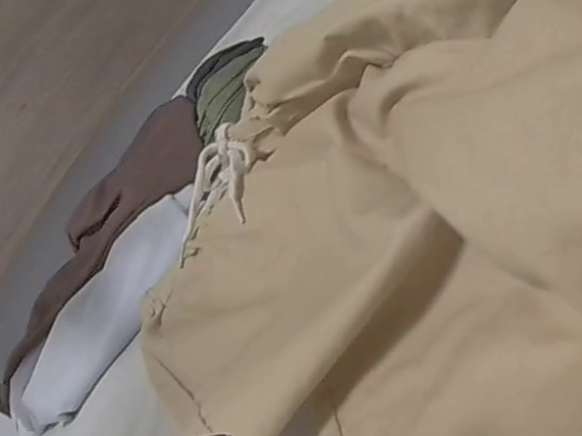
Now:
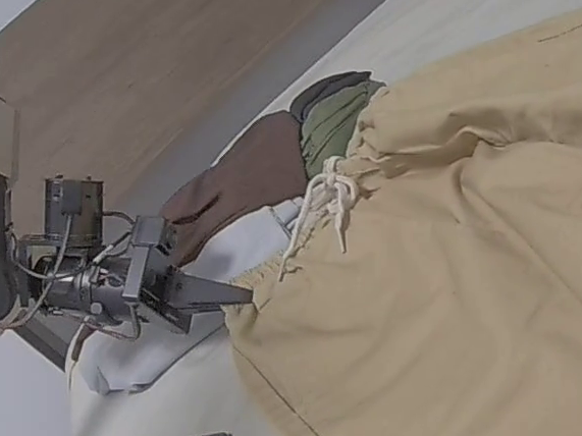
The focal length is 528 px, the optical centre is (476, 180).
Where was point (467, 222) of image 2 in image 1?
[354, 150]
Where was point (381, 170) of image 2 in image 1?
[274, 127]
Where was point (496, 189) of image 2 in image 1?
[381, 105]
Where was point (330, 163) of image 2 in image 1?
[222, 131]
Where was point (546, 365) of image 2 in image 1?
[465, 294]
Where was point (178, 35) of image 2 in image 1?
[67, 42]
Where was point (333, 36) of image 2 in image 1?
[230, 16]
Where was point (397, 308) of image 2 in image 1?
[300, 268]
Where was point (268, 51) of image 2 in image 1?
[165, 44]
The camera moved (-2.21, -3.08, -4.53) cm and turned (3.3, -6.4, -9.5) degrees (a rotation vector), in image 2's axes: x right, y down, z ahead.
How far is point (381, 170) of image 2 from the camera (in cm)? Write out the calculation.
Match in image 1: (274, 127)
Lens distortion: too large to triangulate
Estimated depth ≈ 45.1 cm
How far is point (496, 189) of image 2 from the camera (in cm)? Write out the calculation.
Match in image 1: (381, 105)
Lens distortion: small
Corrected for the turn = (381, 105) rotated by (-3.3, 6.4, 9.5) degrees = (452, 127)
Disparity in y = 127 - 189 = -62 px
Pixels from centre = 127 - 180 = -53 px
Depth = (focal length * move down - pixels from centre * move ahead) / disparity = (528 * (-3.08) - (-53) * (-4.53)) / (-62) = (-1626.24 - 240.09) / (-62) = -1866.33 / (-62) = 30.1 cm
